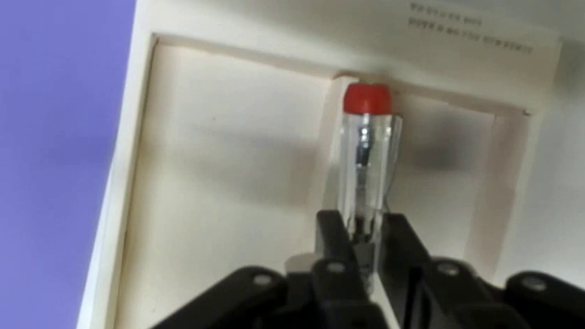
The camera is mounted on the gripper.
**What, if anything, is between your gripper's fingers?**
A slim, clear object with a red end appears to be between the fingers.

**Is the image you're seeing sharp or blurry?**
The image is somewhat blurry, with soft edges and unreadable printed text.

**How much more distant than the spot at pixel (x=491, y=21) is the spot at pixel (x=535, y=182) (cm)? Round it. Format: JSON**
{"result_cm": 5}

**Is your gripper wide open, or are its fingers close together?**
The gripper's fingers are close together, nearly closed.

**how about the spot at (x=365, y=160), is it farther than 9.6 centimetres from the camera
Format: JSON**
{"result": true}

